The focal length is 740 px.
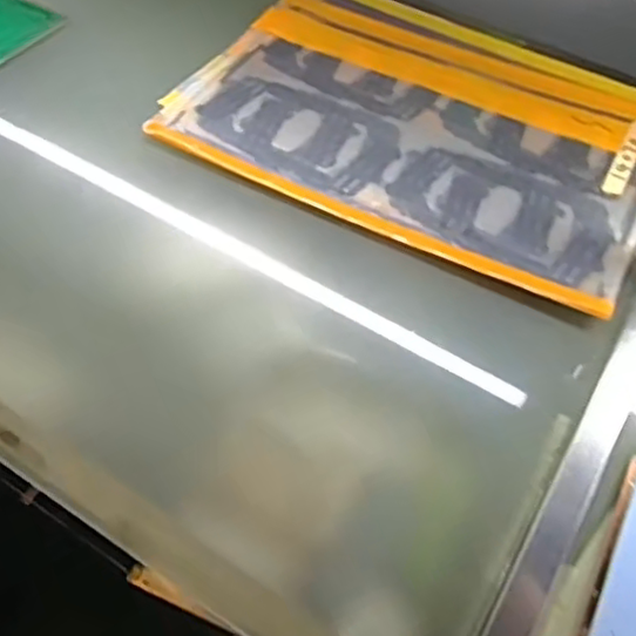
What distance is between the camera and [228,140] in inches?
31.50

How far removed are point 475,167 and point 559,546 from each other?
41.4 centimetres

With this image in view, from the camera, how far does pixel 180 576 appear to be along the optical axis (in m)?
0.522

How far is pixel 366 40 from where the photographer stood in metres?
0.932

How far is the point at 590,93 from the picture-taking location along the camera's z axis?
913 mm

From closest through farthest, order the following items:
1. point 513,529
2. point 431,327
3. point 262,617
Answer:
point 262,617 → point 513,529 → point 431,327

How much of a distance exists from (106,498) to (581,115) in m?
0.688

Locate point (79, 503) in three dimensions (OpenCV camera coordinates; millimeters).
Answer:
(-178, 139, 539)

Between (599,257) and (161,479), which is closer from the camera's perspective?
(161,479)

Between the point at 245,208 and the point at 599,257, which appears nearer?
the point at 599,257

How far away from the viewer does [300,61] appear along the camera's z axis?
900mm

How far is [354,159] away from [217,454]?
36.5 centimetres

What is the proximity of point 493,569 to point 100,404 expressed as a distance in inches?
14.01

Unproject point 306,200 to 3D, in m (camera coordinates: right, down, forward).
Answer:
(-0.012, -0.120, 0.748)

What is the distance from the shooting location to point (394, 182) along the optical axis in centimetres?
78.5

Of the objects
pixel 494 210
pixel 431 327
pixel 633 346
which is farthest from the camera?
pixel 431 327

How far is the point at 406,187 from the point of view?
2.568 feet

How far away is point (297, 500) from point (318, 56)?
1.827 ft

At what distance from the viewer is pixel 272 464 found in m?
0.624

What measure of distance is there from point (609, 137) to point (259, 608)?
25.81 inches

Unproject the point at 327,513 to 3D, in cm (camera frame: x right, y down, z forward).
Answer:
(0.8, 15.9, 60.3)

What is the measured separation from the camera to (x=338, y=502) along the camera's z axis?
1.998ft

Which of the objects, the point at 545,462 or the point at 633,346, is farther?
the point at 633,346
